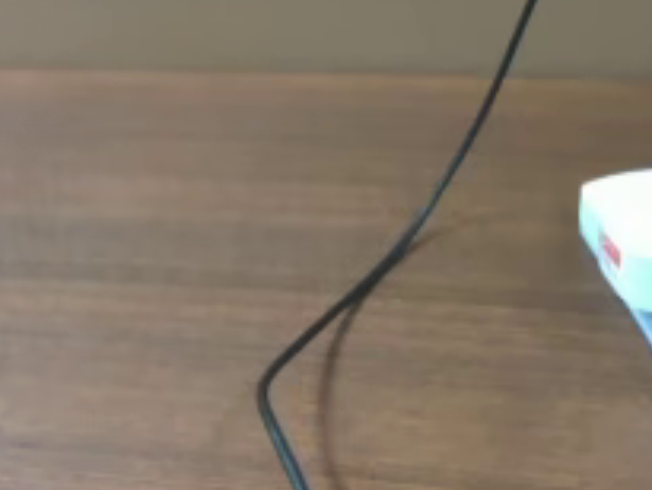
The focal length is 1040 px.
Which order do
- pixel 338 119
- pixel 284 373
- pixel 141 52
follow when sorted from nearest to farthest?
1. pixel 284 373
2. pixel 338 119
3. pixel 141 52

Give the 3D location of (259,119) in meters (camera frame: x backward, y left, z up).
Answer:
(-0.596, 0.036, 0.072)

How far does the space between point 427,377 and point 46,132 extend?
31.8cm

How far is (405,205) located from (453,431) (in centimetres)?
15.6

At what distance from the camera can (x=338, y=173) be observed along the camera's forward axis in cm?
53.4

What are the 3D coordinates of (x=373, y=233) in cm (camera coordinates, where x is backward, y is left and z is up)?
(-47.9, -2.3, 0.6)

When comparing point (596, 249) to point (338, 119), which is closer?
point (596, 249)

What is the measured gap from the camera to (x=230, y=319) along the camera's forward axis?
0.44 meters

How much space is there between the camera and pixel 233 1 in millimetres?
639

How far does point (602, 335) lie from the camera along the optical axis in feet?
1.31

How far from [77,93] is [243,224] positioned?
0.21m

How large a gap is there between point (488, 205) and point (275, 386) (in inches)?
5.84

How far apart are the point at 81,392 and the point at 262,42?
0.30 m

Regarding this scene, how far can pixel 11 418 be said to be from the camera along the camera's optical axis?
40.5cm

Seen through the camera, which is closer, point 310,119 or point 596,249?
point 596,249

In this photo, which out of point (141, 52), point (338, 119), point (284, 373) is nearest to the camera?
point (284, 373)

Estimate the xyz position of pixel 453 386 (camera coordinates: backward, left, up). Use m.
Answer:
(-0.386, -0.048, -0.051)

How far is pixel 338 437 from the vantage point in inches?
14.65

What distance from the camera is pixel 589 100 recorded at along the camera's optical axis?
0.57m

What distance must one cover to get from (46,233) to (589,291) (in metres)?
0.26

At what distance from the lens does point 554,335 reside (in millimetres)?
403

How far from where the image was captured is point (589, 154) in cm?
52.0
